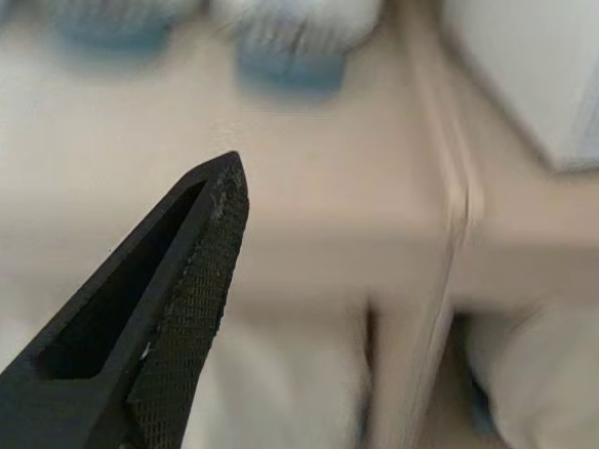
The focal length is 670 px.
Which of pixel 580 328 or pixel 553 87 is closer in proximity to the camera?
pixel 553 87

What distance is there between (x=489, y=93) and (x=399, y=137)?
14.8 centimetres

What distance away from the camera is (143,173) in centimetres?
61.6

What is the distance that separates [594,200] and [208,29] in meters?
0.491

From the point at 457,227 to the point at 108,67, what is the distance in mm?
401

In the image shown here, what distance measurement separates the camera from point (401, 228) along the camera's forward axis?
578 mm

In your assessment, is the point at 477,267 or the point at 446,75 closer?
the point at 477,267

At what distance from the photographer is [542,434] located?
93.4 cm

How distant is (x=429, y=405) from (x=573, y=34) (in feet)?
2.092

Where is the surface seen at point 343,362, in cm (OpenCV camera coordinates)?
(6.0, 18.1, 89.4)

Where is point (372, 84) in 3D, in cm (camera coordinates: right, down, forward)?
(8.4, -16.0, 75.3)

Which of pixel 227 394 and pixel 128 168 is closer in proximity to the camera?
pixel 128 168

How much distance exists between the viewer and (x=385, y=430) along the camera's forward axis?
2.855ft

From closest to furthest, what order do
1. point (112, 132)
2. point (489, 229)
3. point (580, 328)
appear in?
1. point (489, 229)
2. point (112, 132)
3. point (580, 328)

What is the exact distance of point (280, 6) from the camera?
763 mm

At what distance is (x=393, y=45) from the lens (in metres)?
0.820

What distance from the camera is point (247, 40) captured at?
2.340 feet

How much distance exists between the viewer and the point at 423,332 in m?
0.689

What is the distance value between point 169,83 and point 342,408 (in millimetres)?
473

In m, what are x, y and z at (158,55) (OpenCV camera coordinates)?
(-0.145, -0.181, 0.751)

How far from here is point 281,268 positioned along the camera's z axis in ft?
1.981

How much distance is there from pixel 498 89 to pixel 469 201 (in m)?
0.205

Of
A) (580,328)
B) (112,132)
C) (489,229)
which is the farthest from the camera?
(580,328)
